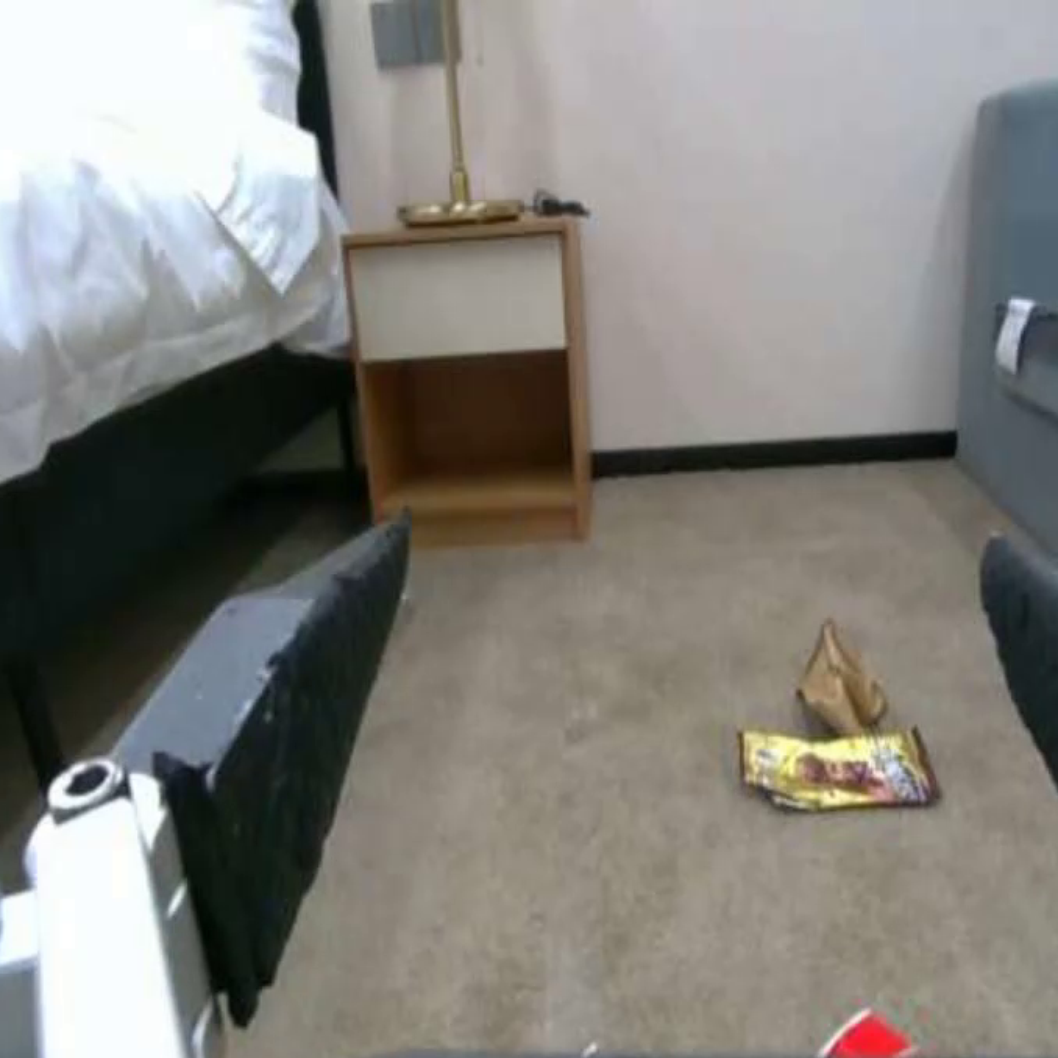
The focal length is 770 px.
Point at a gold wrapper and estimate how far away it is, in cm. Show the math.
Position in the image: (873, 770)
Opposite edges: (742, 772), (931, 768)
Size in pixels = √((931 - 742)² + (772 - 768)²) = 189 px
True size ≈ 20.5 cm
Depth = focal length · true size / size in pixels = 770 · 20.5 / 189 = 83.5 cm
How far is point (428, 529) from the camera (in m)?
1.461
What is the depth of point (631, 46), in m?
1.563
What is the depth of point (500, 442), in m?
1.713
